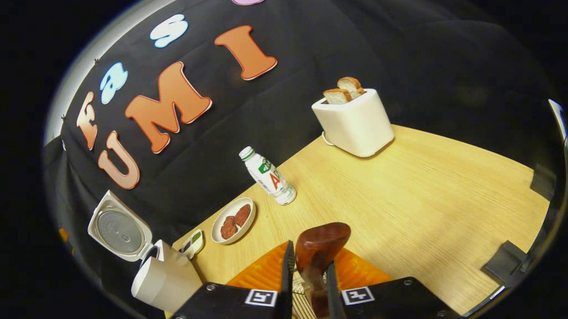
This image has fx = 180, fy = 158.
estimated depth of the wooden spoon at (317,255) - 0.089 m.
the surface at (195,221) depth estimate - 0.816 m.
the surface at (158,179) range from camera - 0.705 m.
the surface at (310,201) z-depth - 0.397 m.
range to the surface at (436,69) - 0.398 m.
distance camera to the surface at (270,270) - 0.094 m.
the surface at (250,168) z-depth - 0.405 m.
